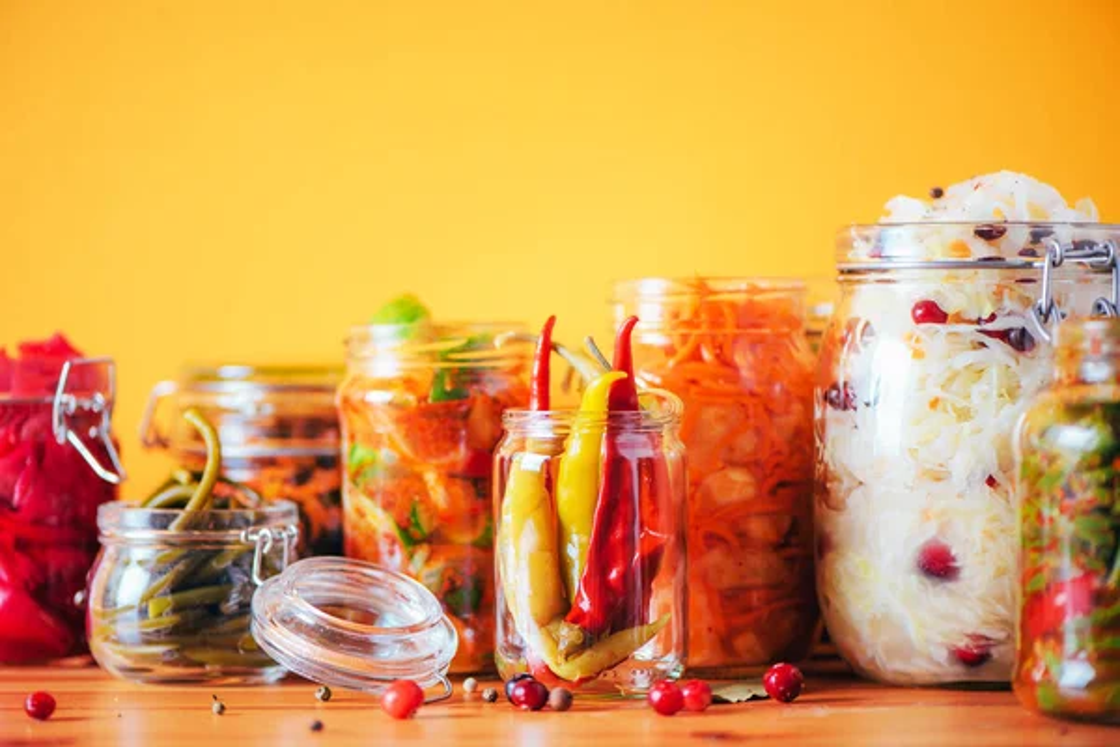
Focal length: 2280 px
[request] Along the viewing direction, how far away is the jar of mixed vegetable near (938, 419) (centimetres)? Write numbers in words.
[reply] eighty-two centimetres
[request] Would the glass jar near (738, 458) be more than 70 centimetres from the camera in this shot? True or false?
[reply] true
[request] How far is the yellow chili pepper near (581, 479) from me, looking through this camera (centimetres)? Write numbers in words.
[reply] eighty-two centimetres
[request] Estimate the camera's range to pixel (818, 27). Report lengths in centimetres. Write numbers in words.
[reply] one hundred one centimetres
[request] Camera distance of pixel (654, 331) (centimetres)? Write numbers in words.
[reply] eighty-eight centimetres
